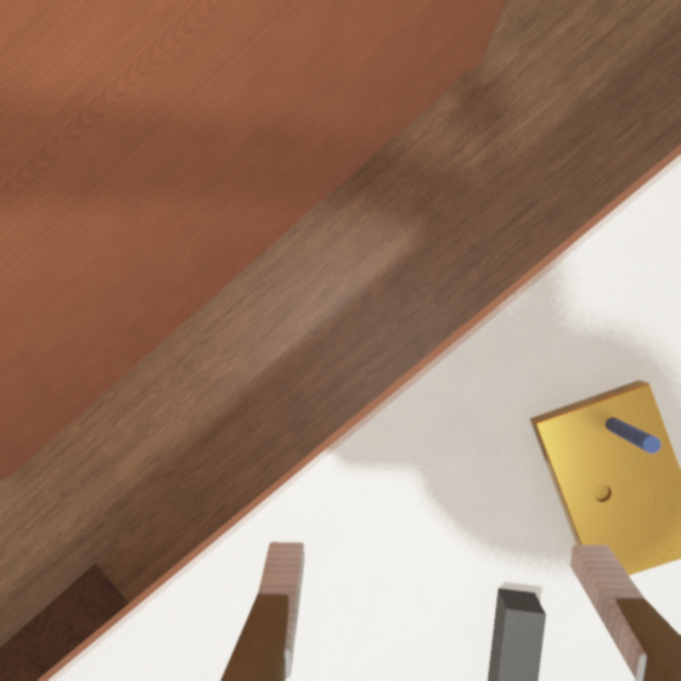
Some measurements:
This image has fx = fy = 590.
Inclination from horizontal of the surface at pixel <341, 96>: 90°
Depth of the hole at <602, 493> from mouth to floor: 3 mm
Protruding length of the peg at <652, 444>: 31 mm
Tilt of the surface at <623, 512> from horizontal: 0°
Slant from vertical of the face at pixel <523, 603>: 0°
